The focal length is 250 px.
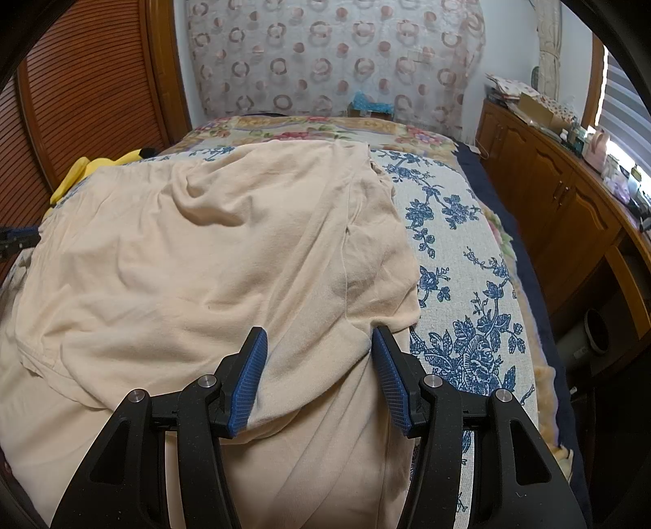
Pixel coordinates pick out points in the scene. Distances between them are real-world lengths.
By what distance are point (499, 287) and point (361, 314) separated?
0.353ft

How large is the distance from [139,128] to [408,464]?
54.97 inches

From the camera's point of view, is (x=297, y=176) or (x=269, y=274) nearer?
(x=269, y=274)

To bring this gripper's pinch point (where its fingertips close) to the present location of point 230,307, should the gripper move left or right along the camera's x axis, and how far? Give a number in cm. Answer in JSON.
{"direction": "left", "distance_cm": 4.9}

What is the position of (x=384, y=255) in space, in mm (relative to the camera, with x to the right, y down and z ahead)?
(37, -8, 138)

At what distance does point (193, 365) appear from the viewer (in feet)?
0.359

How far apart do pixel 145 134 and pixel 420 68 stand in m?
1.808

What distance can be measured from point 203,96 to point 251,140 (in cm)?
130.4

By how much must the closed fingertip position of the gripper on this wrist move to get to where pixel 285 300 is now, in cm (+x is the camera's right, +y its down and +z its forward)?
(-1.8, -2.1, 0.0)

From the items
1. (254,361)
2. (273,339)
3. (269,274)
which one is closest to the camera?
(254,361)

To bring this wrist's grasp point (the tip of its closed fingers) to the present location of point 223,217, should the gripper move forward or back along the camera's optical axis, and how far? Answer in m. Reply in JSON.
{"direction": "forward", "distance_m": 0.047}

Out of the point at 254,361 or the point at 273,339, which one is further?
the point at 273,339

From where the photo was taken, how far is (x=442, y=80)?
1262 mm

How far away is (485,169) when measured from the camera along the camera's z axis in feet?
4.862

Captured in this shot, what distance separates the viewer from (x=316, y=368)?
10.5cm

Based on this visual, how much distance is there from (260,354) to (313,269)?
5.4 centimetres

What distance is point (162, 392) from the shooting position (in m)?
0.099

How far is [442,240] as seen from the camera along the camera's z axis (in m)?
0.174

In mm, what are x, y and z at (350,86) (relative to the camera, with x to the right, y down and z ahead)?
(242, -1369, 1494)

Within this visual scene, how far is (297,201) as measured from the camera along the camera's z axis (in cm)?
16.7

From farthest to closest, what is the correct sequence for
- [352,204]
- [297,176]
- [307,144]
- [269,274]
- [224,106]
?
[224,106] → [307,144] → [297,176] → [352,204] → [269,274]

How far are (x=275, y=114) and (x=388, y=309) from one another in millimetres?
1472

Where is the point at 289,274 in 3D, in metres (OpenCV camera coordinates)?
(-0.016, 0.002, 0.138)

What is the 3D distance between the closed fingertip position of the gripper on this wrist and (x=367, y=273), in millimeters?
43

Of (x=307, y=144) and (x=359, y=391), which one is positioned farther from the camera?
(x=307, y=144)

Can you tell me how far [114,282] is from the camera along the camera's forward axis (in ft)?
0.475

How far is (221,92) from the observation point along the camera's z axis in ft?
5.258
